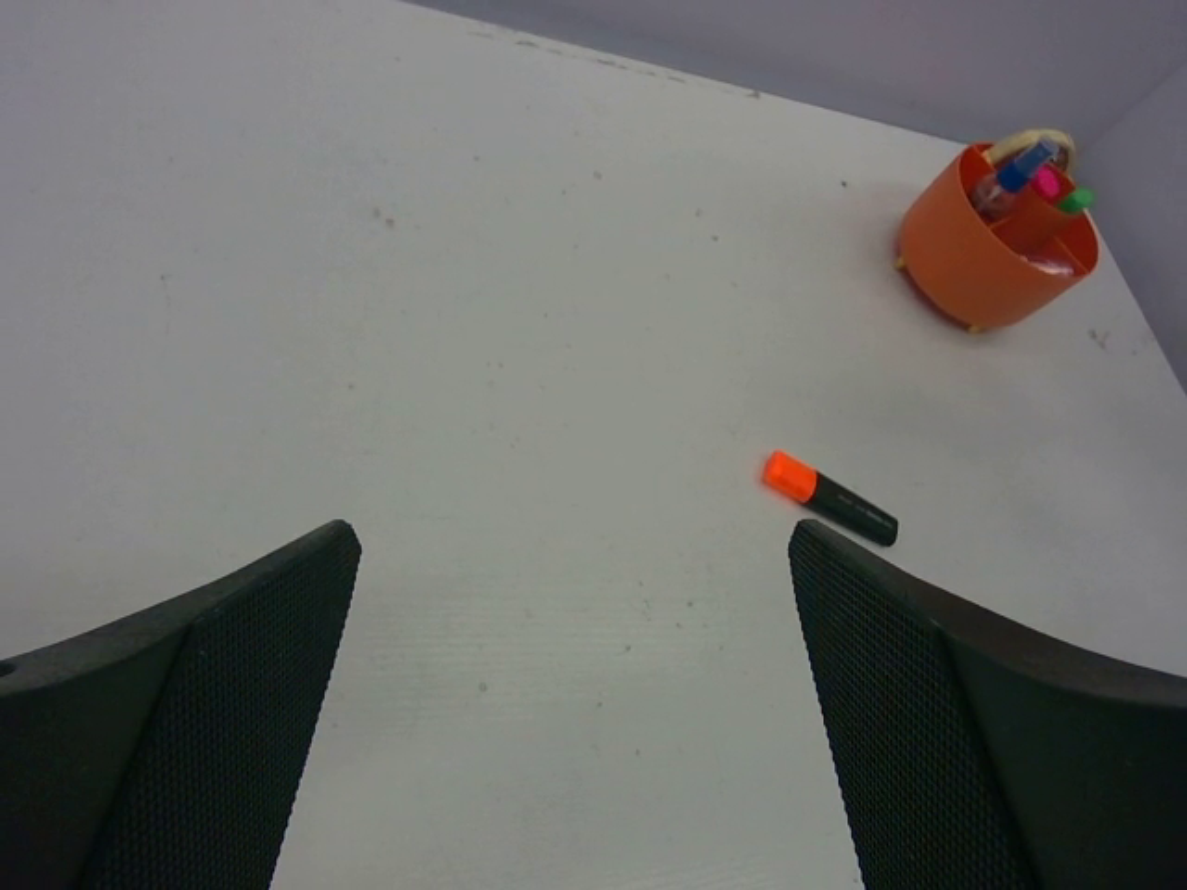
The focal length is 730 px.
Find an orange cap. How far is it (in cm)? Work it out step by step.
Position in the image: (791, 477)
Edges: (767, 465), (815, 489)
Size in pixels = sqrt((815 - 767)^2 + (489 - 465)^2) = 54 px
Actual size: about 3.8 cm
Distance = focal length * actual size / size in pixels = 730 * 3.8 / 54 = 51.4 cm
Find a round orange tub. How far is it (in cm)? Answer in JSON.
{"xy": [974, 251], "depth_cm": 58.3}
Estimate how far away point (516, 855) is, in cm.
34.8
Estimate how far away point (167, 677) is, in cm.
8.7
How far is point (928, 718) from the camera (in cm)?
8.7
